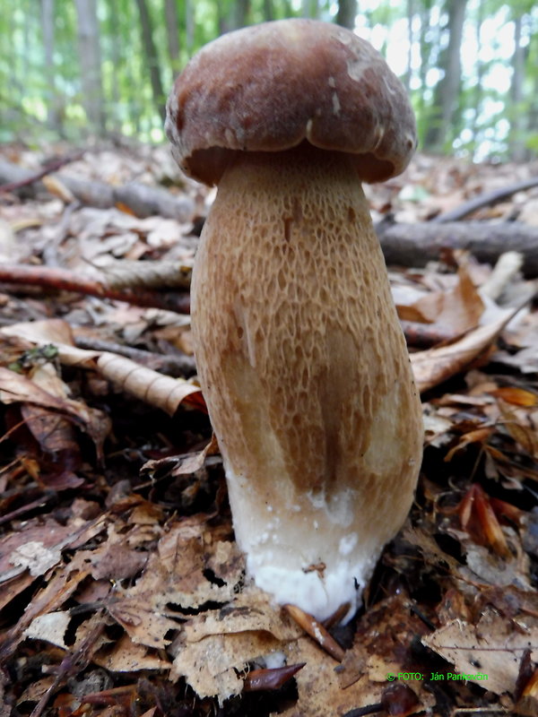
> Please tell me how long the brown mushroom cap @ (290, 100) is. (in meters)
Around 0.050m, longest side.
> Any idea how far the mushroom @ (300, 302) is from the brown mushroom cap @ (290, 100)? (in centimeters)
They're about 4.3cm apart.
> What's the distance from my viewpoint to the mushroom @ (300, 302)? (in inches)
About 5.7in.
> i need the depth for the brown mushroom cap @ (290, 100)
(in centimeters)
Roughly 12.8cm from the viewpoint.
